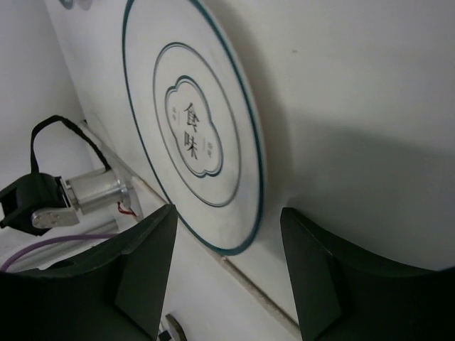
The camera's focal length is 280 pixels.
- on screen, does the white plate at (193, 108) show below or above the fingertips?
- above
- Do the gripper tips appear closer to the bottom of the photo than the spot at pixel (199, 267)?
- no
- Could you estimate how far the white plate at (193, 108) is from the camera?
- 18.9cm
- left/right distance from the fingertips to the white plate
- left by 2.3cm
